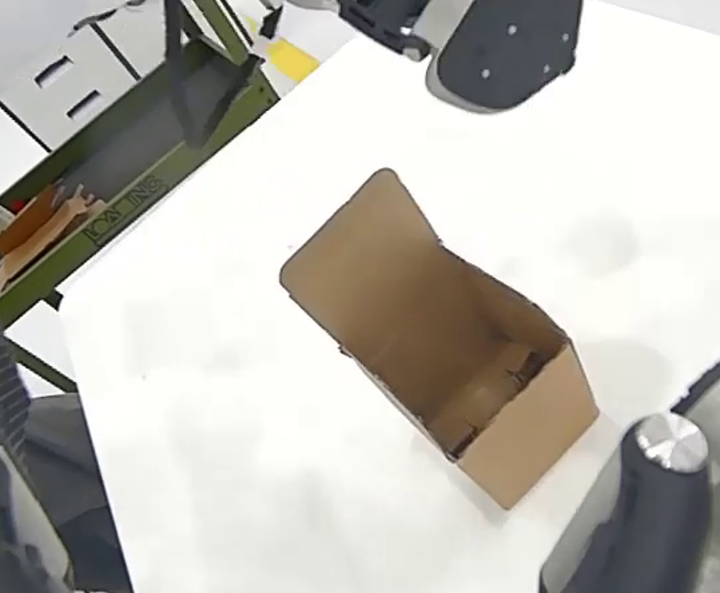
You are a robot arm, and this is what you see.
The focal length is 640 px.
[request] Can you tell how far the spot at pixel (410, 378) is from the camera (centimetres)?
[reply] Approx. 39.4 centimetres
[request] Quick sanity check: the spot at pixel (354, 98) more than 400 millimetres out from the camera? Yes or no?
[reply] Yes
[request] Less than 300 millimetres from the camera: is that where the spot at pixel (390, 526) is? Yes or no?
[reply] No
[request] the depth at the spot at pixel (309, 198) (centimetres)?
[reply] Approx. 60.3 centimetres
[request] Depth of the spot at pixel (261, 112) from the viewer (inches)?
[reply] Approx. 40.3 inches
